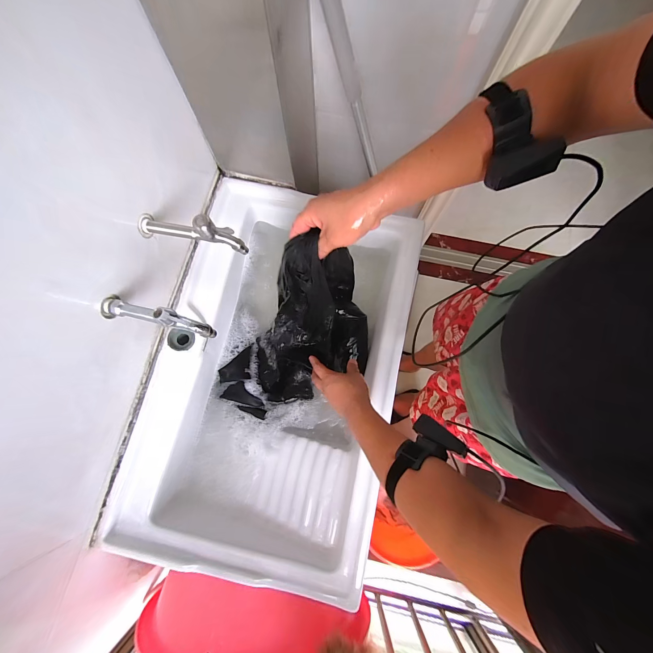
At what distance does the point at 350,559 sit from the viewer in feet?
1.868

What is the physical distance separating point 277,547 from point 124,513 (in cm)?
31.6

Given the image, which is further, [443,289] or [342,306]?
[443,289]

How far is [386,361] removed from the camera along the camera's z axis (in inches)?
26.20

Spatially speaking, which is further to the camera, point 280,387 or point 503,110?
point 280,387

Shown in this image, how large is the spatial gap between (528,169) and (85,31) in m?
0.667

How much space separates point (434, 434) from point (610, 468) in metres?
0.198

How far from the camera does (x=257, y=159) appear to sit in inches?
34.36

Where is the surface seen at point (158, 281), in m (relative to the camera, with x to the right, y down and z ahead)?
(-0.358, -0.097, 0.608)

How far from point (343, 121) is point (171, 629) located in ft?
3.969

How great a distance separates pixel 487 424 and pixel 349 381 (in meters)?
0.250

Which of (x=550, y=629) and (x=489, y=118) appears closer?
(x=550, y=629)

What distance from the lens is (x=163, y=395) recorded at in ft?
2.512

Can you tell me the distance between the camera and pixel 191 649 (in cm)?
53.6

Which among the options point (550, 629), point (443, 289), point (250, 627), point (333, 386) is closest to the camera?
point (550, 629)

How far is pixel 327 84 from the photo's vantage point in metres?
0.662

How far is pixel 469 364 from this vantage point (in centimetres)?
52.9

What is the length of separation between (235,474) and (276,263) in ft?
1.732

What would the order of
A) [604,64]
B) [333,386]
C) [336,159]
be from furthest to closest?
[336,159]
[333,386]
[604,64]

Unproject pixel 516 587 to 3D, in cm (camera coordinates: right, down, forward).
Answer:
(16.1, 22.0, 24.1)

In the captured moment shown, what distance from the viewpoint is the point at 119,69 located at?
1.628ft

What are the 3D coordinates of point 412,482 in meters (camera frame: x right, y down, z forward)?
(0.103, 0.185, 0.339)

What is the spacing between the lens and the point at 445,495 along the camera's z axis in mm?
318
